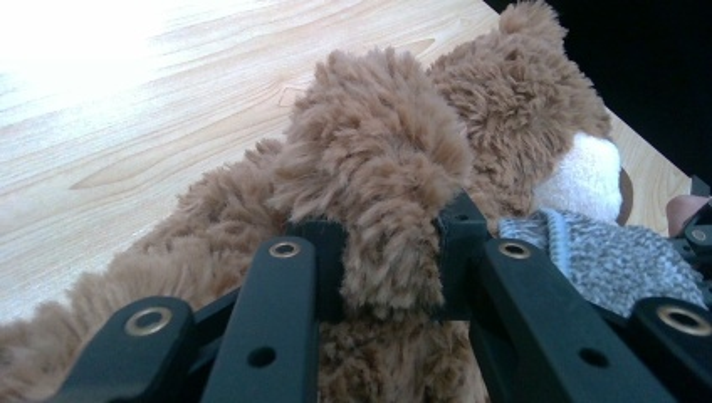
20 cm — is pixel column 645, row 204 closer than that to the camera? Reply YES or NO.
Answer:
NO
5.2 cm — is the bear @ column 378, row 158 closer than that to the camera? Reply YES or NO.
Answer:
NO
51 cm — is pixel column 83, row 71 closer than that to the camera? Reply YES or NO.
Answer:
YES
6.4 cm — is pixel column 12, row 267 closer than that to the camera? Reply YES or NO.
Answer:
NO
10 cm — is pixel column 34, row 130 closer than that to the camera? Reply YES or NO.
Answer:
NO
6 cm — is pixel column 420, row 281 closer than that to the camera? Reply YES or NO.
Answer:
NO
